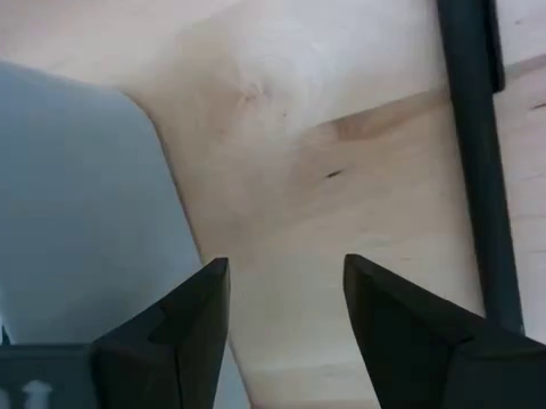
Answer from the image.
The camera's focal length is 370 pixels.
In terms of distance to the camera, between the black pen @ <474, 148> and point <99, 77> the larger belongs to point <99, 77>.
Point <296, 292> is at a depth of 14 cm.
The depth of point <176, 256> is 13 cm.
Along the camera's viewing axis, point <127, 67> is 13 cm out.
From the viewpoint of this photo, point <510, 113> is 11 cm away.
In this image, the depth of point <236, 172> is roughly 13 cm.
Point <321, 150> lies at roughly 12 cm from the camera.
